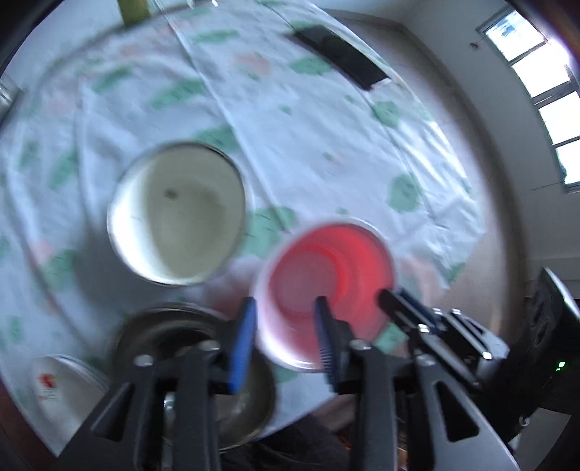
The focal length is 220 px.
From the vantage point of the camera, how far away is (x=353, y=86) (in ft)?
0.767

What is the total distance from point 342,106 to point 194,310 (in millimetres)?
266

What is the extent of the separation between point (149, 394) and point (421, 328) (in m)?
0.156

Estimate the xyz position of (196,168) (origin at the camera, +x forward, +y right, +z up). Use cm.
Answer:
(16.5, -7.2, 6.5)

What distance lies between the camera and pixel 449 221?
0.816 ft

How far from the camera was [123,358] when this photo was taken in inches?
4.37

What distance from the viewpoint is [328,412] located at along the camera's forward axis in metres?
0.756

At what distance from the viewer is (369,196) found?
0.221 m

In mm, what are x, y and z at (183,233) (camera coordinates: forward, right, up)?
(182, -88, 13)

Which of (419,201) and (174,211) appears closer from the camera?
(174,211)

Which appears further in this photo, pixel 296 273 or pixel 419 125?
pixel 419 125

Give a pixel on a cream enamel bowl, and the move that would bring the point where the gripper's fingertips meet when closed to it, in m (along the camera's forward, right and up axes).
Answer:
(178, 214), offset (0.051, -0.094, 0.065)

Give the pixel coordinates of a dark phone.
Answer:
[341, 58]

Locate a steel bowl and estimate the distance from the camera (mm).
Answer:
[163,337], 133 mm

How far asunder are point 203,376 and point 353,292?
0.153m

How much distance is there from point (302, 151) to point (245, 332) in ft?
0.595

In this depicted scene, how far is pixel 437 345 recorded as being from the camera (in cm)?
10.9

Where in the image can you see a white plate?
[58,391]

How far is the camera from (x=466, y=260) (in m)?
0.253

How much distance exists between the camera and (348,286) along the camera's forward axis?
191 millimetres

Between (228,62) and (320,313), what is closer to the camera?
(320,313)

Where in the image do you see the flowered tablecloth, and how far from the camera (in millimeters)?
(308, 145), 211 millimeters

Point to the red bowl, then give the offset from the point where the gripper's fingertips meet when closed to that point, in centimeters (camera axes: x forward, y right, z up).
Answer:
(328, 286), offset (6.9, 4.2, -0.1)
